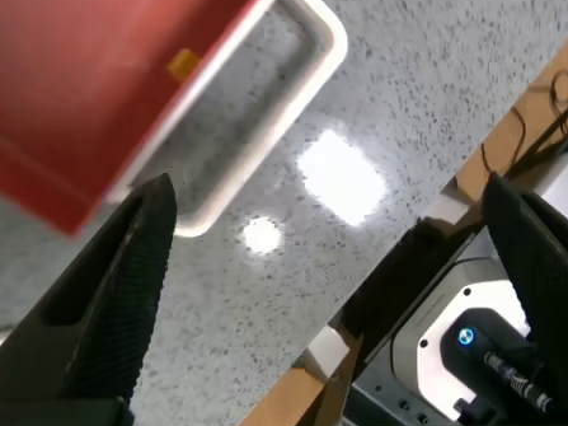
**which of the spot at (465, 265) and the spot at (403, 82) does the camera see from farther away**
Probably the spot at (465, 265).

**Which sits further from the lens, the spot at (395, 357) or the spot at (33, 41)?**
The spot at (395, 357) is further.

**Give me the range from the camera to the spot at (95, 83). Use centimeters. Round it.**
I'd estimate 23 cm.

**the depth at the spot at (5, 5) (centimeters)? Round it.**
Its depth is about 21 cm.

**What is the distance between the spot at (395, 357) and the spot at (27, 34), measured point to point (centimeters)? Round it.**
I get 36 cm.

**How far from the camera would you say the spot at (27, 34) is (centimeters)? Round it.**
Depth: 22 cm.

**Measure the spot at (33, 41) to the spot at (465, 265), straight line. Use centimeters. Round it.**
approx 36 cm

